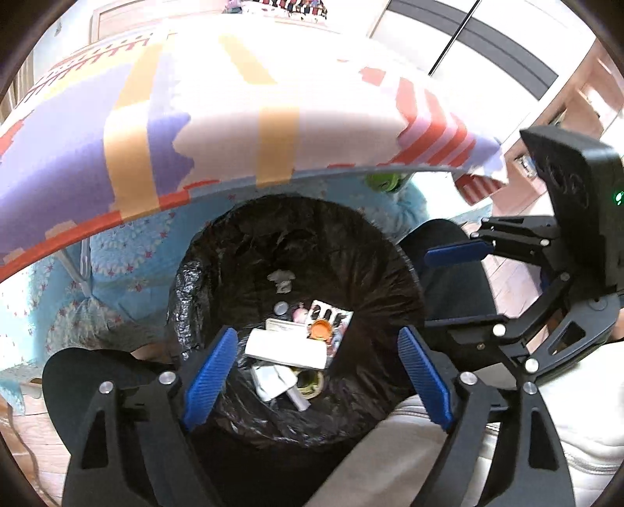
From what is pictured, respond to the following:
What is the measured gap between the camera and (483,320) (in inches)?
3.91

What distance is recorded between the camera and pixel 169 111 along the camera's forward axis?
8.6 centimetres

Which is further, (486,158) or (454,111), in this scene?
(486,158)

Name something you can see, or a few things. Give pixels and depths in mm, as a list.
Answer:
- blue quilt [125,250]: 281 mm
- orange cap [321,330]: 321 mm
- trash [289,351]: 276 mm
- table [218,117]: 100 mm
- bin [203,281]: 171 mm

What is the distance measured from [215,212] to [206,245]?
0.210 m

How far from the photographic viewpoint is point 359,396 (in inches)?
9.15

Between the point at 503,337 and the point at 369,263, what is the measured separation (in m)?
0.195

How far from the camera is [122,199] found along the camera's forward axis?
0.094 metres

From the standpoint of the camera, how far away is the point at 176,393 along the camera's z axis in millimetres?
63

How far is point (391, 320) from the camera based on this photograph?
0.882ft

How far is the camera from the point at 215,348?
9.1cm

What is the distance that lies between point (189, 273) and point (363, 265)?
19.4 cm

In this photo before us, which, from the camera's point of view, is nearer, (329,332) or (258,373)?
(258,373)

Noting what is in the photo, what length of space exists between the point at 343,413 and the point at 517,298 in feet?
6.139

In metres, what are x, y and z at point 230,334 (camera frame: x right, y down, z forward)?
(-0.042, 0.032, 0.105)

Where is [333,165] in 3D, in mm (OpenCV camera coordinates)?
(11, -76, 168)

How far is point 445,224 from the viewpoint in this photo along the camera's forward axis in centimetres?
40.5

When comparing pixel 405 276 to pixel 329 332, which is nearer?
pixel 405 276
